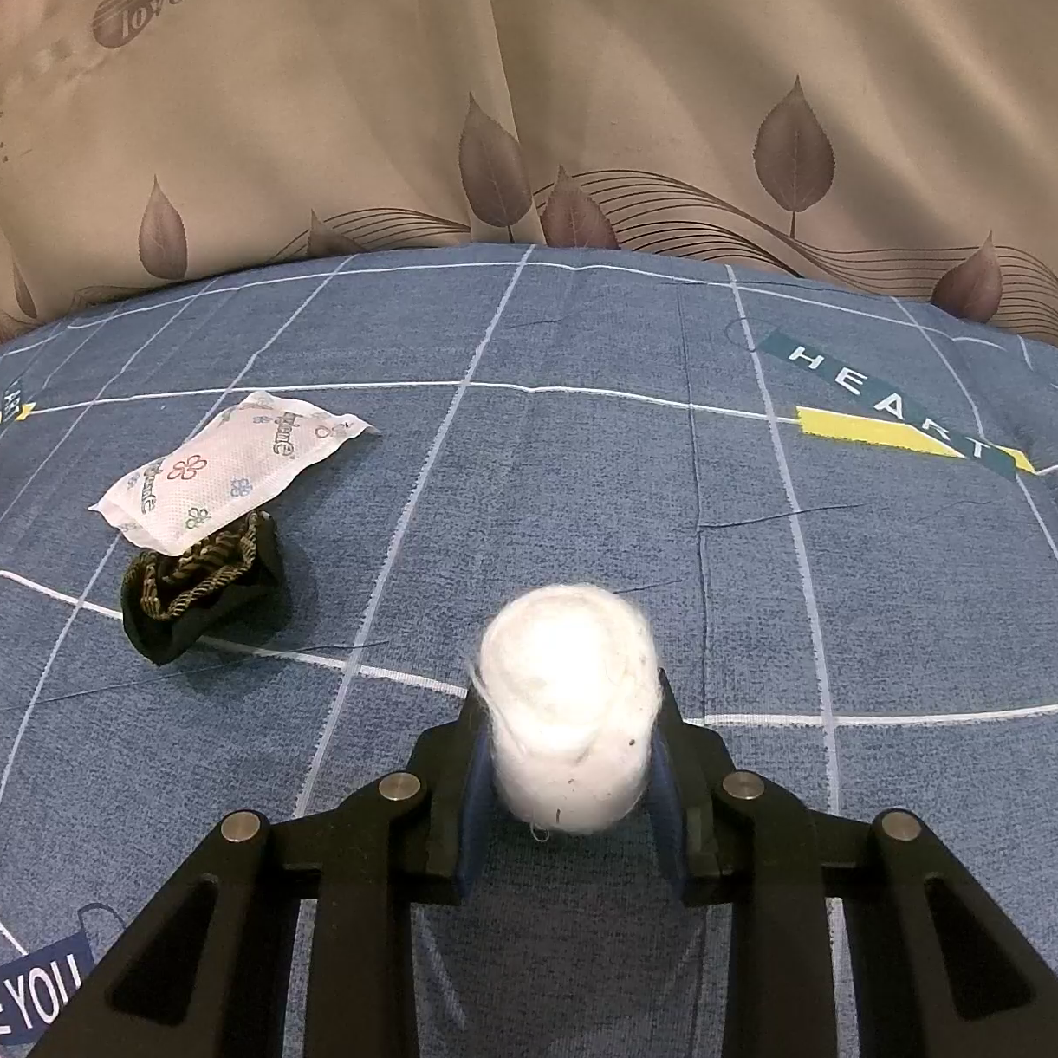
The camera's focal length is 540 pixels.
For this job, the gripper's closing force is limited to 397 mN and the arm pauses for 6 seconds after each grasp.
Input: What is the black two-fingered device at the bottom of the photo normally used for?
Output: Gripping and picking up objects
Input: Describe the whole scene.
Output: A black gripper holds a white, fluffy roll-shaped item above a blue cloth with white grid lines. To the left, a small white packet with colourful flower prints lies against a dark rolled item with a striped inside. Behind them is a beige fabric backdrop patterned with brown leaves and wavy lines.
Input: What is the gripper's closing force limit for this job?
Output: The closing force limit is 397 mN.
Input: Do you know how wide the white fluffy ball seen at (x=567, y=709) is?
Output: Approx. 3.3 cm
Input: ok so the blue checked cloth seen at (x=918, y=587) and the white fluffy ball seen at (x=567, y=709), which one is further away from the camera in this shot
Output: The blue checked cloth
